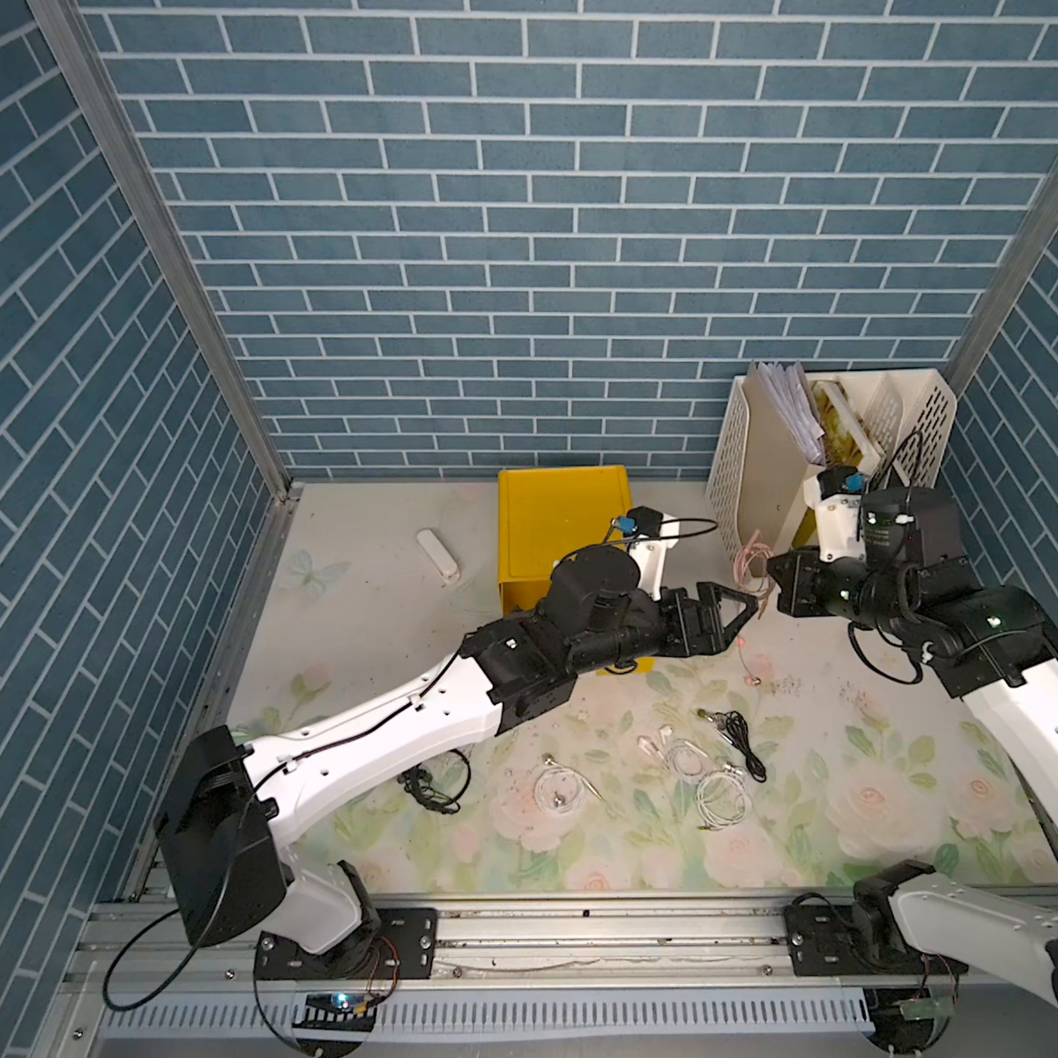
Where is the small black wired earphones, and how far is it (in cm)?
(732, 724), 92.2 cm
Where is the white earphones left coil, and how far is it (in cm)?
(557, 788), 86.6 cm
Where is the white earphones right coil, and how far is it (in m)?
(723, 797), 0.858 m
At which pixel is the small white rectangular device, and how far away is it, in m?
(443, 559), 1.083 m
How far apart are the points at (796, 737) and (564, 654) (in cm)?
53.2
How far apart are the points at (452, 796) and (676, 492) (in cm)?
66.4
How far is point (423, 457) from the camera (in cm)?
123.3
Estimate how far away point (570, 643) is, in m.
0.532
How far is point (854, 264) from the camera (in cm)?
94.8
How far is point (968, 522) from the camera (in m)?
1.072
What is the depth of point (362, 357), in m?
1.066
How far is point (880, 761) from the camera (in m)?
0.902
